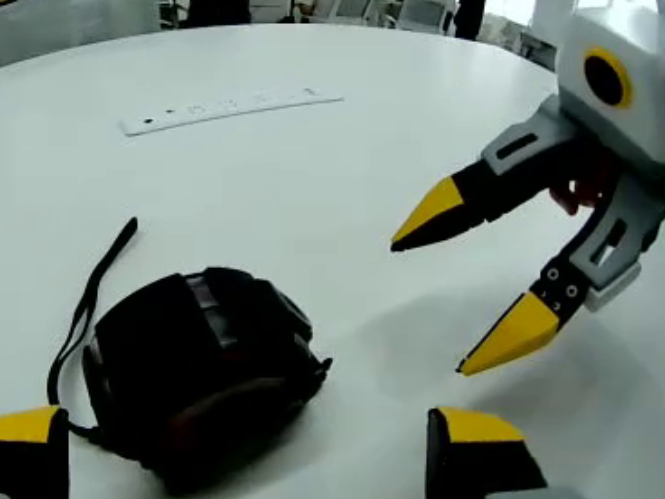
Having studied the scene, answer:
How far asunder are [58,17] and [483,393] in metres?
1.147

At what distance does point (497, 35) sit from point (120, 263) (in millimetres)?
5943

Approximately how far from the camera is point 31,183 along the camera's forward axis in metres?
0.274

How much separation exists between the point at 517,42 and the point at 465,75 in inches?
199.11

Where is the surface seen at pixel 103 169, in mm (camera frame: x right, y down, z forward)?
(-213, -77, 307)

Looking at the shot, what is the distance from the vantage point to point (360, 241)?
0.289m

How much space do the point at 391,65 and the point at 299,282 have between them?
0.664 m

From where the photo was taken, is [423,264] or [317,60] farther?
[317,60]

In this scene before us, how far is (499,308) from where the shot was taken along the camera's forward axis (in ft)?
0.853

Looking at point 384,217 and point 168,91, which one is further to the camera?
point 168,91

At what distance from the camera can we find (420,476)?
0.537ft

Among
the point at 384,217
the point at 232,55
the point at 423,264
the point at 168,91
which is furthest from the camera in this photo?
the point at 232,55

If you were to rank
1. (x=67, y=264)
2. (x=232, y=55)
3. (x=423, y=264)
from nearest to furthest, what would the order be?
(x=67, y=264) < (x=423, y=264) < (x=232, y=55)

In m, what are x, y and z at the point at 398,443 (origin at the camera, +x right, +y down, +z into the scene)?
(0.037, 0.098, 0.176)

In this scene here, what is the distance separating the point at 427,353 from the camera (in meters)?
0.222

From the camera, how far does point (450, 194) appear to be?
0.202 meters

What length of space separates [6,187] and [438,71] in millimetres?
844

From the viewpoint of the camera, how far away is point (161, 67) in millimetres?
561

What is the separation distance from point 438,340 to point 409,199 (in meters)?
0.153

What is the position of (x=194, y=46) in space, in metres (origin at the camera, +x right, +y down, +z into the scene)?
(-0.279, -0.436, 0.690)

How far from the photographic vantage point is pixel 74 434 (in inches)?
5.53

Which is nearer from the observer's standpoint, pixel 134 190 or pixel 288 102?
pixel 134 190

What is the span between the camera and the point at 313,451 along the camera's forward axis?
0.167m
